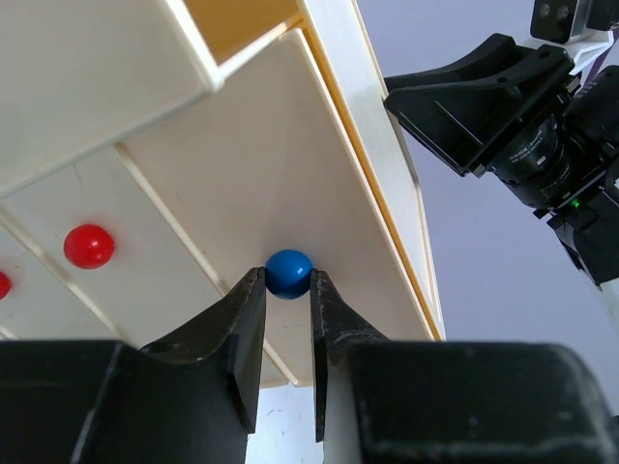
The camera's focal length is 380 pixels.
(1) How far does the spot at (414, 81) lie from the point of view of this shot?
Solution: about 0.284 m
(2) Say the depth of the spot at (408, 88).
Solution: about 0.254 m
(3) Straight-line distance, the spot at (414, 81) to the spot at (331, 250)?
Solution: about 0.201 m
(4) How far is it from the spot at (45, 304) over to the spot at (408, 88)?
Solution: about 0.254 m
